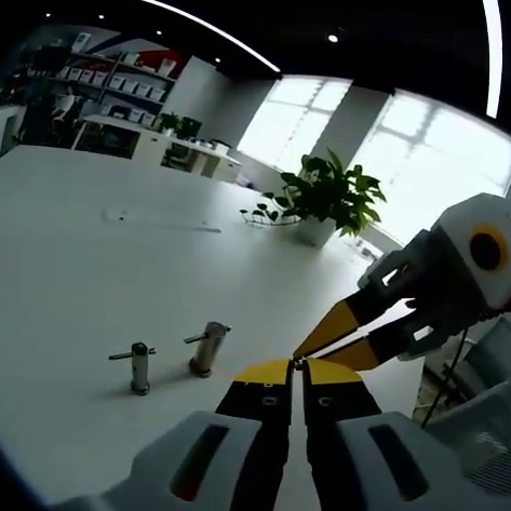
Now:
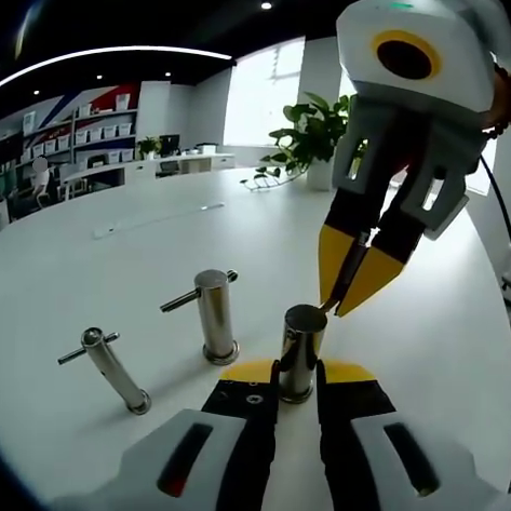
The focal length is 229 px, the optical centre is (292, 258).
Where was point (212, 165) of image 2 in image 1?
[218, 166]
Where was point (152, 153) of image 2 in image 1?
[171, 131]
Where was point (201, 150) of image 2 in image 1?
[214, 147]
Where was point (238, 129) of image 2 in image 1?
[255, 141]
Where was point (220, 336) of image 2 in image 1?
[209, 360]
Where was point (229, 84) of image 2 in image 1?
[265, 96]
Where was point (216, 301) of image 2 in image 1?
[215, 344]
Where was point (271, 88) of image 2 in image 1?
[301, 116]
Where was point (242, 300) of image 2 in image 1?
hidden
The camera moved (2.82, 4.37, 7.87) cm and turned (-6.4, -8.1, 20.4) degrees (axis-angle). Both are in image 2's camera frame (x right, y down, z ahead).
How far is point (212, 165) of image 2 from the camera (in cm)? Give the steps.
In image 1: (218, 166)
Lens distortion: too large to triangulate
Estimated depth: about 285.9 cm
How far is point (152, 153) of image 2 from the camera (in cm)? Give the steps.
In image 1: (171, 131)
Lens distortion: too large to triangulate
Estimated depth: about 244.6 cm
